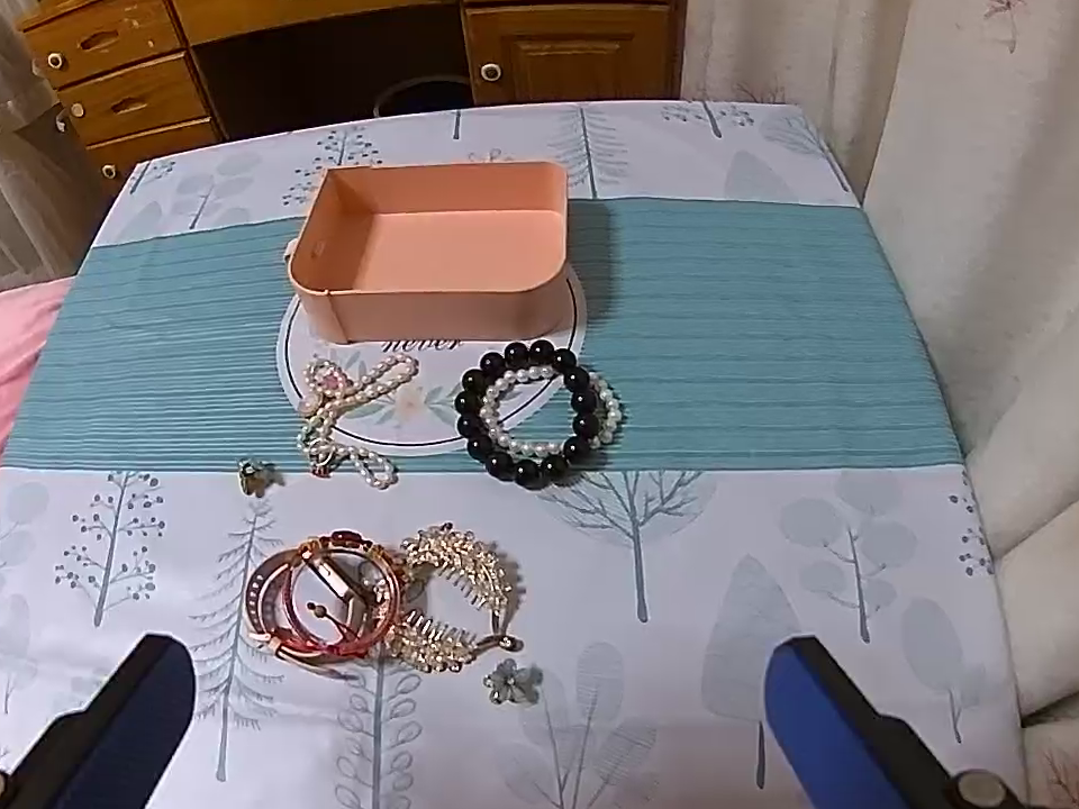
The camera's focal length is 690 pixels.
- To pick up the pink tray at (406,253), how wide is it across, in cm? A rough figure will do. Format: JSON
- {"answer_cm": 19}
